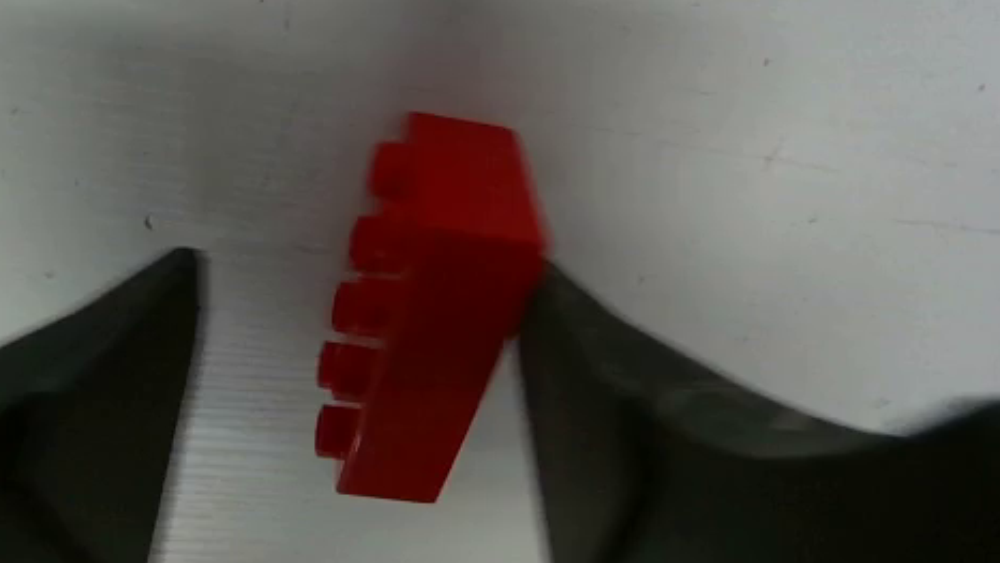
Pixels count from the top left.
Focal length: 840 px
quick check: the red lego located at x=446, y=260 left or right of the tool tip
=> right
